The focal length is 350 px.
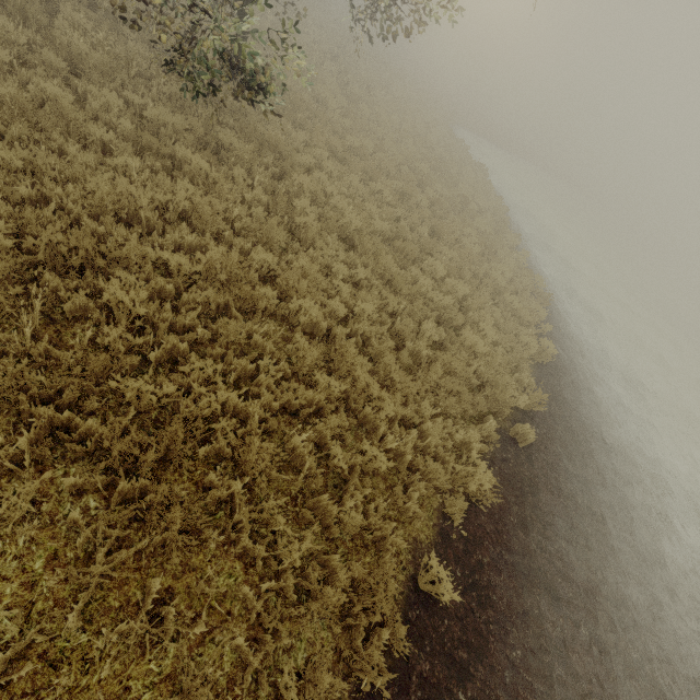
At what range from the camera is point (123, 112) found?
692cm

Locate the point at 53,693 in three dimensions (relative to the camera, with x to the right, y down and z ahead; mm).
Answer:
(-2196, 2543, 2588)

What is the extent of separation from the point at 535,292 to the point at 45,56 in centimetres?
1548

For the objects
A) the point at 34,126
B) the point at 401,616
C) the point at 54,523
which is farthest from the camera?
the point at 34,126

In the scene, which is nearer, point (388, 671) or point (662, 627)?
point (388, 671)

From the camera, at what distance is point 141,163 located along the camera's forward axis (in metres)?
6.68

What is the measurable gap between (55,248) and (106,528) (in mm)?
3455

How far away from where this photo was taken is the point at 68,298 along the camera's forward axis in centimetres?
441

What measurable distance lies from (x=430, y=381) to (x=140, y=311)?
4.94 m

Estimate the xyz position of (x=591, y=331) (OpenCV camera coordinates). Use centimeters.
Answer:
(1056, -79, 1533)

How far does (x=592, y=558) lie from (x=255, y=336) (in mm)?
7333

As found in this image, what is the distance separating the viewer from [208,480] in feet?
12.7

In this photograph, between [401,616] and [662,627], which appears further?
[662,627]

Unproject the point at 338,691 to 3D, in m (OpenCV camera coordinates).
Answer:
(-0.11, 3.36, 3.44)

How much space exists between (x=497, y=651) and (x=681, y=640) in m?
4.90

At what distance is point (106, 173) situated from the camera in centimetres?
533

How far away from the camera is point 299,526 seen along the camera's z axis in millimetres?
4176

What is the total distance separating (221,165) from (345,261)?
11.0ft

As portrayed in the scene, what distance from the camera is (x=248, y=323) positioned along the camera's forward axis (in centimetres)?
526

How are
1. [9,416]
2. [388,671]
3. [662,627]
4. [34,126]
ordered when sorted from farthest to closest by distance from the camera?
[662,627] > [34,126] > [388,671] > [9,416]

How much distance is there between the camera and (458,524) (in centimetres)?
533
